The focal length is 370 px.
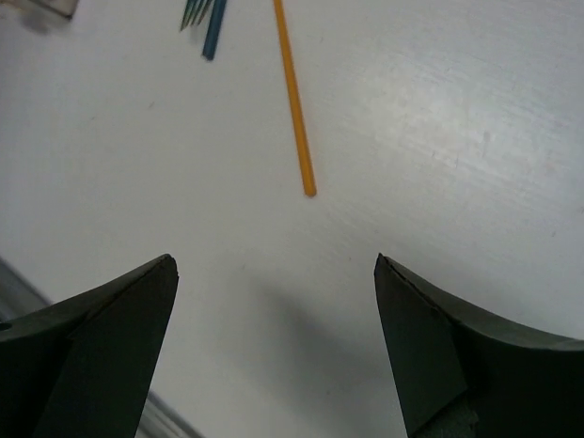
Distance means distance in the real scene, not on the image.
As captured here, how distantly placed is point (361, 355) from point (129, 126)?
0.24 metres

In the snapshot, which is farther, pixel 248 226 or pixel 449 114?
pixel 248 226

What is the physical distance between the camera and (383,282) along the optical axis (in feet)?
0.45

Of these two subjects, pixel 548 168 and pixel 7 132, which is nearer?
pixel 548 168

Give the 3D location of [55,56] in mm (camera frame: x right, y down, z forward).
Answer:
(-208, -143, 321)

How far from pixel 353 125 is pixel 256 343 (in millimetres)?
161

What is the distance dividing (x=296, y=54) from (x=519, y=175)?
151 millimetres

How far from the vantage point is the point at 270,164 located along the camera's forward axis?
24.9 centimetres

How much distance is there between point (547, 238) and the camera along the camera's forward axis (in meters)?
0.19

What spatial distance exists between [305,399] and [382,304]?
0.14m

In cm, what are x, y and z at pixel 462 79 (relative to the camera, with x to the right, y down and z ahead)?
(9.5, -7.8, 20.5)

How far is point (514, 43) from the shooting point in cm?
19.5

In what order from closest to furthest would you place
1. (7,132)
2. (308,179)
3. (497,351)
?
(497,351) < (308,179) < (7,132)

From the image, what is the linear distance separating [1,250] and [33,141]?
0.12 meters

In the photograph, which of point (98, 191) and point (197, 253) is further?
point (98, 191)

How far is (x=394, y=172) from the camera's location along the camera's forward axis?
0.22 m

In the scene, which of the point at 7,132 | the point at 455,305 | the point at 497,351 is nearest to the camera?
the point at 497,351

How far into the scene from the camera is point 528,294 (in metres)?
0.20

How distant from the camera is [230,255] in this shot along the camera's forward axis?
10.33 inches

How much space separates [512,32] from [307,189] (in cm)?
14.0

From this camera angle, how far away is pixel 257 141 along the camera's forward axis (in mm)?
252

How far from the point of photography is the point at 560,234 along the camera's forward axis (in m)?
0.19

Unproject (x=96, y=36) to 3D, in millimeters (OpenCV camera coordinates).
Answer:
(-162, -151, 303)
